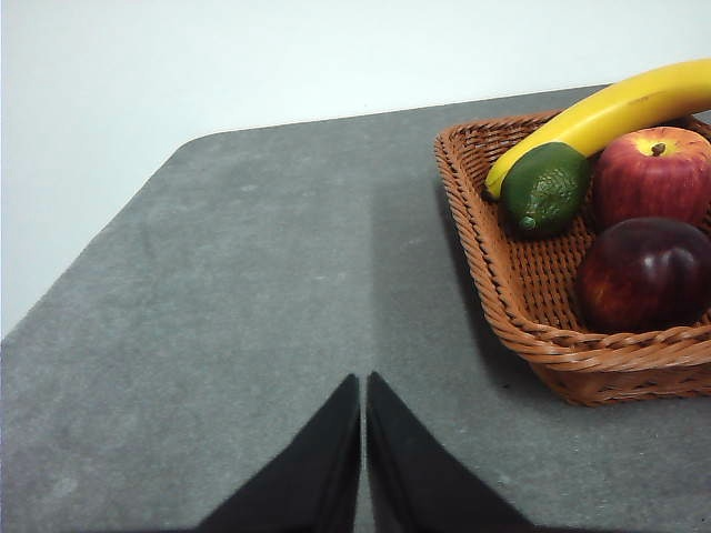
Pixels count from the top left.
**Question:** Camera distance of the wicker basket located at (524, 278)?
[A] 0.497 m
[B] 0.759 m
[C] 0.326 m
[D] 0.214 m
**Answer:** C

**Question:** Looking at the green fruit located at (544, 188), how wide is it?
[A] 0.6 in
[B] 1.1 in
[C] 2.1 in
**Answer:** C

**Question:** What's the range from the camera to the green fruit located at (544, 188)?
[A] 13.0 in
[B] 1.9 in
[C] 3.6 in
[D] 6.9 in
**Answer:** A

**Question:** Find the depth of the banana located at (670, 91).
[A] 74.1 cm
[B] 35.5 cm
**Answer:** B

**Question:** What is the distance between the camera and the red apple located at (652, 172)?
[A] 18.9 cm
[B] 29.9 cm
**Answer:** B

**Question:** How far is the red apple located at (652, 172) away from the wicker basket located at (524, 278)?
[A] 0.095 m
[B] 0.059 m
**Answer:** A

